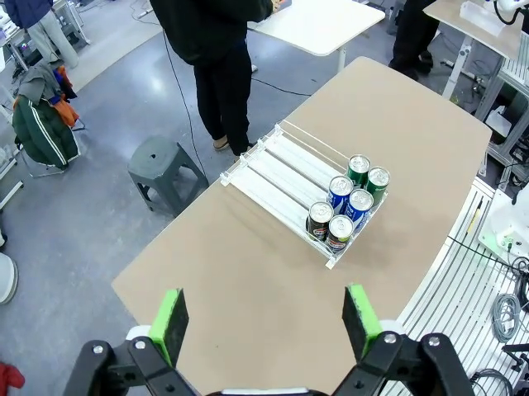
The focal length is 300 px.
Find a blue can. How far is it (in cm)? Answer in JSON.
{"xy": [340, 187], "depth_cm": 61.9}
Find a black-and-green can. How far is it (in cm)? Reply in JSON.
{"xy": [378, 177], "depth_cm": 62.2}
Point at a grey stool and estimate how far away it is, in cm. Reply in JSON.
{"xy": [154, 164], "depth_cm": 146.7}
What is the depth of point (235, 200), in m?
0.79
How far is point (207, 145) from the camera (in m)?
2.03
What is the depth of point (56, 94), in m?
1.63
